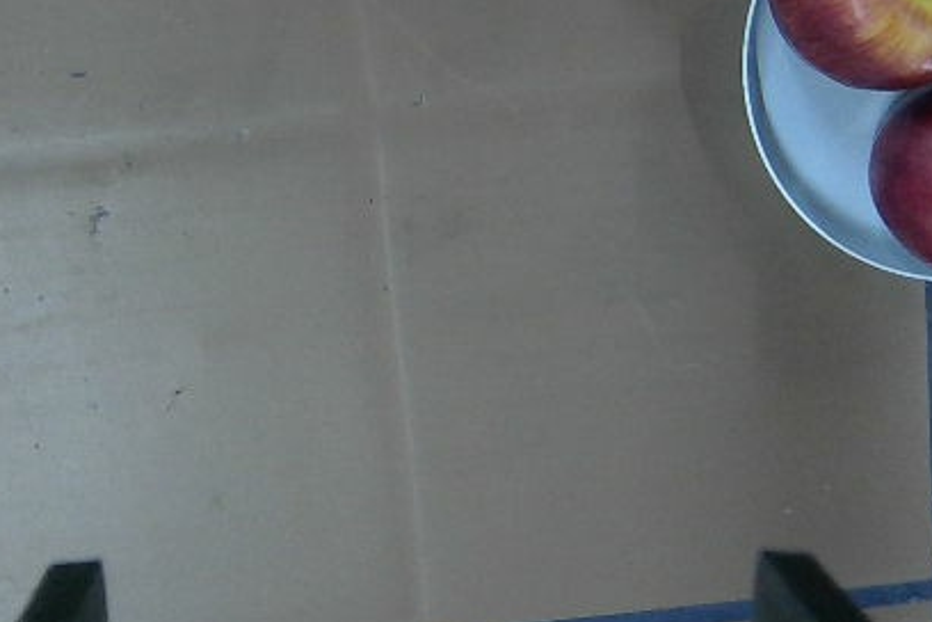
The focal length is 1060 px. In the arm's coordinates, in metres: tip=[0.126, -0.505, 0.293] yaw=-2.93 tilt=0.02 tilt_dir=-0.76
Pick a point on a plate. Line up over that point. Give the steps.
Plate: pixel (814, 124)
Where the gripper would land: (385, 285)
Offset right in the image ≈ 0.178 m
Offset up in the image ≈ 0.065 m
Image right, in the arm's axes = (cos(yaw), sin(yaw)) = (cos(-2.93), sin(-2.93)) = (-0.978, -0.210)
Image up, in the arm's axes = (-sin(yaw), cos(yaw)) = (0.210, -0.978)
Move = offset right * image right + offset up * image up = 0.178 * (-0.978, -0.210) + 0.065 * (0.210, -0.978) = (-0.160, -0.101) m
Goal = tip + move = (0.126, -0.505) + (-0.160, -0.101) = (-0.034, -0.606) m
Length of the move = sqrt((-0.160)^2 + (-0.101)^2) = 0.189 m
Lined up to begin with (within 0.02 m)? 0.189 >= 0.02, so no
